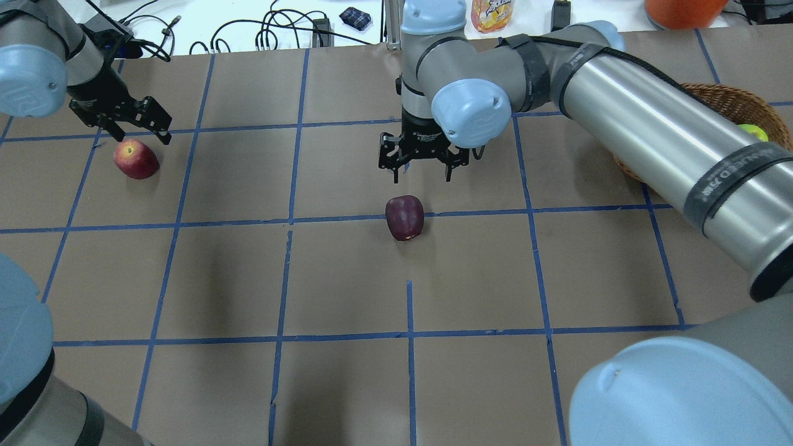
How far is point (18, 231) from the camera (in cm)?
92.1
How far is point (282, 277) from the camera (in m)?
0.844
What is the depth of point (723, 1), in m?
1.062
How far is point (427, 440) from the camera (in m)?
0.712
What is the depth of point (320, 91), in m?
1.035
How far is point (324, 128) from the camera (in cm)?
98.6
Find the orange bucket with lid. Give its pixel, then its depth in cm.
(676, 15), 110.1 cm
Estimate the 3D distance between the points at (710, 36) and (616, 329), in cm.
77.8
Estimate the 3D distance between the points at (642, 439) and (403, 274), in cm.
63.0
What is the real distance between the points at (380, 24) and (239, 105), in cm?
46.9
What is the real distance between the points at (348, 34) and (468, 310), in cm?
84.0
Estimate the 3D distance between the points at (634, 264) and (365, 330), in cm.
52.1
